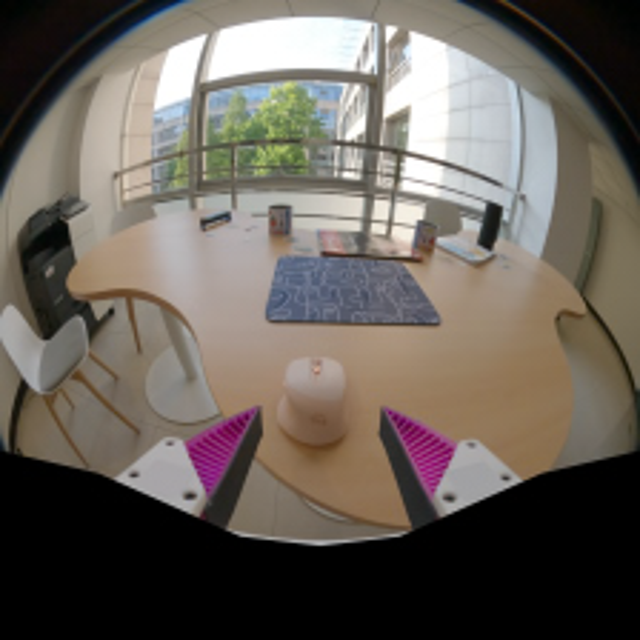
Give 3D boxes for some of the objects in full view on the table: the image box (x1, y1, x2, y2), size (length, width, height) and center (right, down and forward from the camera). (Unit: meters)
pink computer mouse: [277, 357, 346, 446]; [0.087, 0.065, 0.040]; [-0.009, 0.083, 0.247] m

